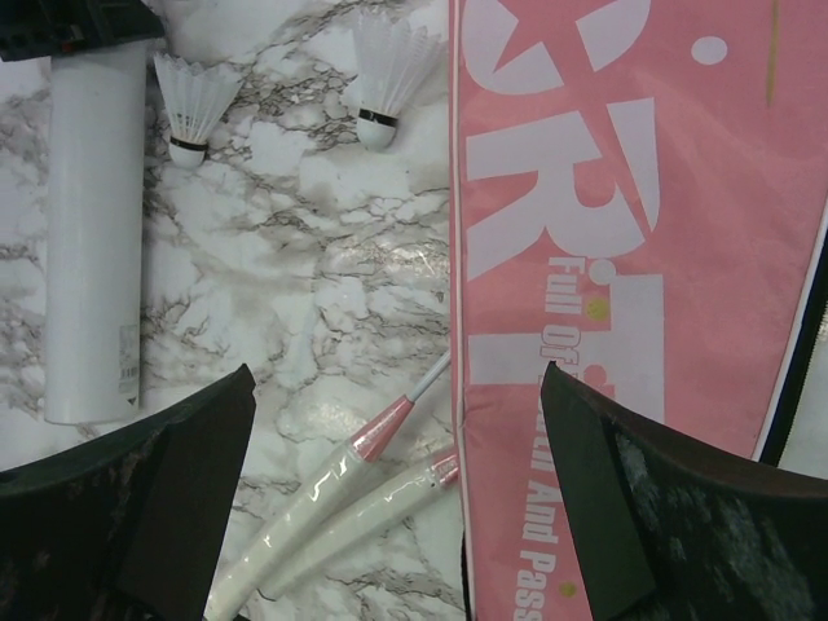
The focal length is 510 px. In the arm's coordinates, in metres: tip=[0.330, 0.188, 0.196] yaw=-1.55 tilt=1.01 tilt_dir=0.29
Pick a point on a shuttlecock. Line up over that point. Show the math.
Shuttlecock: pixel (199, 93)
Where the gripper would land: (506, 367)
Error right in the picture ~ -0.229 m
Error up in the picture ~ 0.206 m
Picture right, in the arm's axes = (cos(yaw), sin(yaw)) = (cos(-1.55), sin(-1.55)) = (0.021, -1.000)
Picture up, in the arm's axes = (-sin(yaw), cos(yaw)) = (1.000, 0.021)
Move = error right * picture right + error up * picture up = -0.229 * (0.021, -1.000) + 0.206 * (1.000, 0.021) = (0.201, 0.233) m
Goal = tip + move = (0.330, 0.188) + (0.201, 0.233) = (0.531, 0.421) m
Distance to move = sqrt(0.201**2 + 0.233**2) = 0.308 m
Lined up to begin with (within 0.02 m)? 0.308 >= 0.02, so no
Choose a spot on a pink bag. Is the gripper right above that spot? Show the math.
Pink bag: pixel (639, 141)
Where the gripper would land: (506, 367)
Error right in the picture ~ 0.072 m
Error up in the picture ~ 0.113 m
Picture right, in the arm's axes = (cos(yaw), sin(yaw)) = (cos(-1.55), sin(-1.55)) = (0.021, -1.000)
Picture up, in the arm's axes = (-sin(yaw), cos(yaw)) = (1.000, 0.021)
Move = error right * picture right + error up * picture up = 0.072 * (0.021, -1.000) + 0.113 * (1.000, 0.021) = (0.115, -0.070) m
Goal = tip + move = (0.330, 0.188) + (0.115, -0.070) = (0.445, 0.118) m
Distance to move = sqrt(0.115**2 + (-0.070)**2) = 0.135 m
Lined up (within 0.02 m)? 0.135 >= 0.02, so no
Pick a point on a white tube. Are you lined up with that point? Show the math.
White tube: pixel (96, 132)
Where the gripper would land: (506, 367)
Error right in the picture ~ -0.304 m
Error up in the picture ~ 0.178 m
Picture right, in the arm's axes = (cos(yaw), sin(yaw)) = (cos(-1.55), sin(-1.55)) = (0.021, -1.000)
Picture up, in the arm's axes = (-sin(yaw), cos(yaw)) = (1.000, 0.021)
Move = error right * picture right + error up * picture up = -0.304 * (0.021, -1.000) + 0.178 * (1.000, 0.021) = (0.172, 0.308) m
Goal = tip + move = (0.330, 0.188) + (0.172, 0.308) = (0.502, 0.496) m
Distance to move = sqrt(0.172**2 + 0.308**2) = 0.353 m
Lined up (within 0.02 m)? 0.353 >= 0.02, so no
